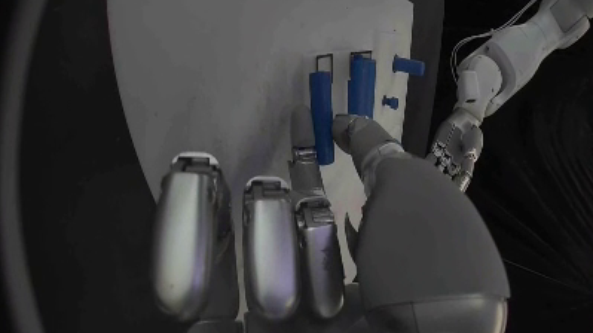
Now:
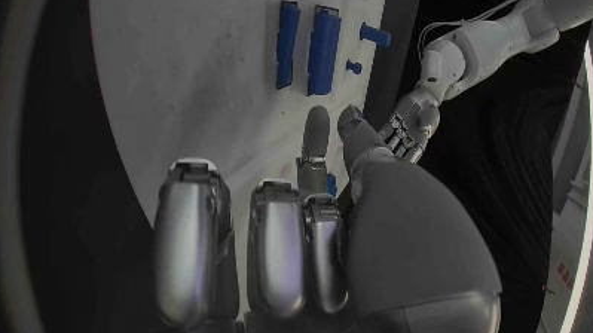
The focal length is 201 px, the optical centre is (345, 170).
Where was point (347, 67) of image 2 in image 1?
[383, 103]
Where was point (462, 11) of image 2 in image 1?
[490, 19]
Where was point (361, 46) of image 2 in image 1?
[395, 80]
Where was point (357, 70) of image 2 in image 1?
[394, 105]
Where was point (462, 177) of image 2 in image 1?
[508, 190]
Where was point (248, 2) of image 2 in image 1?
[282, 61]
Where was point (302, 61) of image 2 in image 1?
[341, 110]
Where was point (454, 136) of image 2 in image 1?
[495, 148]
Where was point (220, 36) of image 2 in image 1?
[257, 101]
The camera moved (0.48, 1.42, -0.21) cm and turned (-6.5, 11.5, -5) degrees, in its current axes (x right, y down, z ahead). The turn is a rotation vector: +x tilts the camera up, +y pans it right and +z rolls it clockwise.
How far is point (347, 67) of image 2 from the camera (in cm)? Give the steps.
Match in image 1: (383, 103)
Lens distortion: too large to triangulate
Estimated depth ≈ 26.5 cm
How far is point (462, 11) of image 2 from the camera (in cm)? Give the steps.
Match in image 1: (490, 19)
Lens distortion: too large to triangulate
Estimated depth ≈ 101.4 cm
